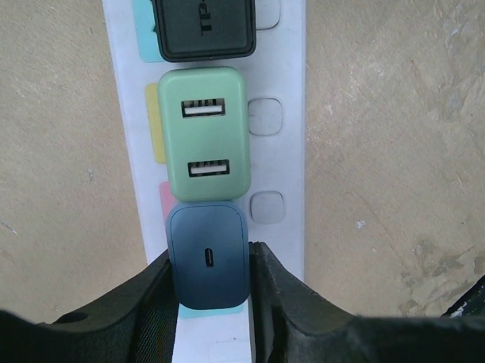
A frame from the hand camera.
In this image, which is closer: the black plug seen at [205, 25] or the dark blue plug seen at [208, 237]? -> The black plug seen at [205, 25] and the dark blue plug seen at [208, 237] differ in depth, and the closer of them is the black plug.
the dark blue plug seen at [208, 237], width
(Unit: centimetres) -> Edge to edge, the dark blue plug seen at [208, 237] spans 2.9 cm.
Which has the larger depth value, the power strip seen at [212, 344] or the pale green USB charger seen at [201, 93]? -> Comparing how far the power strip seen at [212, 344] and the pale green USB charger seen at [201, 93] are from the camera, the farther is the power strip.
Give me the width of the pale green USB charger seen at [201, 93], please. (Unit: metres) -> The true width of the pale green USB charger seen at [201, 93] is 0.028 m.
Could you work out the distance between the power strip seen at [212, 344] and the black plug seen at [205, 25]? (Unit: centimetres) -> The distance from the power strip seen at [212, 344] to the black plug seen at [205, 25] is 15.9 cm.
